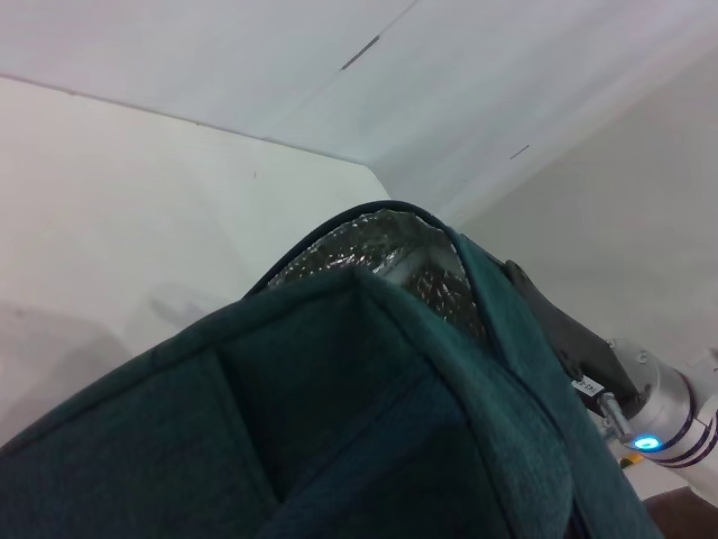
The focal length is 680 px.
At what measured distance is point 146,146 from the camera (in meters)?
0.486

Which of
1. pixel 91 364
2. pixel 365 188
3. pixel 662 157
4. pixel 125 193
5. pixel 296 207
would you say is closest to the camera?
pixel 91 364

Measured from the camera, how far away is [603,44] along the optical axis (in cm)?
92.7

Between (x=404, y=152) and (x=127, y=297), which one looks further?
(x=404, y=152)

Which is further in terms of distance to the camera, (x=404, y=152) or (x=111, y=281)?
(x=404, y=152)

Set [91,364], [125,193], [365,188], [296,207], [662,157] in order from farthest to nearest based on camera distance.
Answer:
[662,157]
[365,188]
[296,207]
[125,193]
[91,364]

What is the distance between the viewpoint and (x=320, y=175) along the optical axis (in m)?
0.722

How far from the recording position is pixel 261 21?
483mm

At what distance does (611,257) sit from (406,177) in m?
0.682

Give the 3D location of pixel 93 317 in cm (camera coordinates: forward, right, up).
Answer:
(35.5, -13.3, -2.3)

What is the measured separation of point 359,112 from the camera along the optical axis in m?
0.711

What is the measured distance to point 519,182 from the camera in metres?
1.502

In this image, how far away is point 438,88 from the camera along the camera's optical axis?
2.503ft

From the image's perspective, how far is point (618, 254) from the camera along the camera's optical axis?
1476mm

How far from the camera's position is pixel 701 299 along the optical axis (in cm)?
144.4

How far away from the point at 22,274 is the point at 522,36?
0.604m

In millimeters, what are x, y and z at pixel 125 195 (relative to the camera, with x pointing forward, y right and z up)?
(434, -143, 49)

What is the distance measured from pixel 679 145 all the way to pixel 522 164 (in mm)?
340

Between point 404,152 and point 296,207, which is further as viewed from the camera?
point 404,152

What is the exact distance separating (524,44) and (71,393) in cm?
64.7

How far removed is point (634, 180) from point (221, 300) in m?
1.220

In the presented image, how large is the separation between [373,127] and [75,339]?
49.8cm

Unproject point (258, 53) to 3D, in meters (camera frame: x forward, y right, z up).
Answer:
(0.516, -0.070, 0.165)
